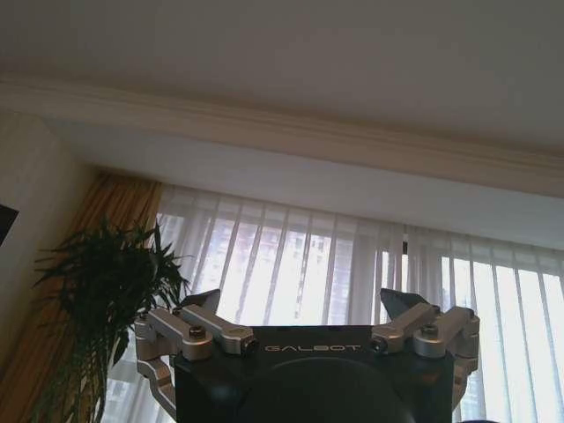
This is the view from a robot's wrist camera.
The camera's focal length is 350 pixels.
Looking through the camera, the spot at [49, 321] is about 2.25 metres away.
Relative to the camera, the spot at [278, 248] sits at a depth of 2.66 metres.
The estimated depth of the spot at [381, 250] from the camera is 2.70 metres.
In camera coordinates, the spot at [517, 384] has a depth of 2.33 metres.
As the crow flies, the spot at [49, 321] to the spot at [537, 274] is 3.52 metres.
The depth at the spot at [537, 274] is 2.67 metres.
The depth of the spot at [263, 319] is 2.41 metres.
